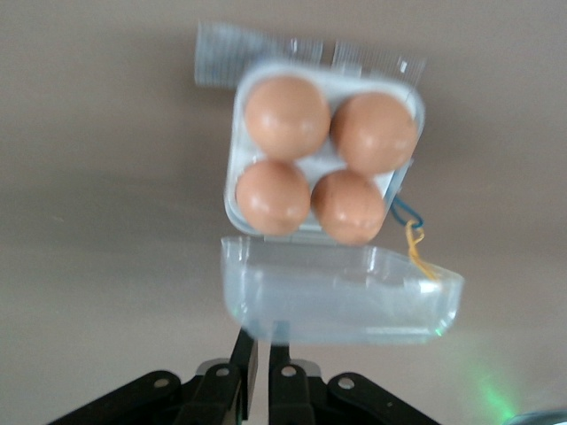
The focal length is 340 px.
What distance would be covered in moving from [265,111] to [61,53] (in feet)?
0.357

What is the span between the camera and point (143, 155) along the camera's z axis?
0.212 metres

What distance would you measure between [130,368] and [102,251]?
15.9 cm

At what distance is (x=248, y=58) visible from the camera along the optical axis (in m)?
0.188

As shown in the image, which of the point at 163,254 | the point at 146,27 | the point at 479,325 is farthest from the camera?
the point at 479,325

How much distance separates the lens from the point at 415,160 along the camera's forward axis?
24.2 cm

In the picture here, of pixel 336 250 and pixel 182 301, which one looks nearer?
pixel 336 250

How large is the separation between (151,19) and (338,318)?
190mm

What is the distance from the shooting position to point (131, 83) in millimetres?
187

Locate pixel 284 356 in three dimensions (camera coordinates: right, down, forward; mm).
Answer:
(-1, 54, 132)

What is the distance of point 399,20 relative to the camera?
0.613ft

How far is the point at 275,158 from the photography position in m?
0.186

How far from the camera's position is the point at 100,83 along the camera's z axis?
0.604 ft

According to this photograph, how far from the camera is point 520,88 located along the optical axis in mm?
220

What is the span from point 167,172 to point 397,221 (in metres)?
0.174

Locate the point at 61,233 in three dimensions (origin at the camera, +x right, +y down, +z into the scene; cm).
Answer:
(-15.6, 1.2, 23.7)

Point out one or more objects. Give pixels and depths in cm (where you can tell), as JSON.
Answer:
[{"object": "box", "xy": [321, 80], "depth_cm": 19.1}, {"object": "clear lid", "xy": [341, 297]}]

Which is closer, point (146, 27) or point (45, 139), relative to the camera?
point (146, 27)
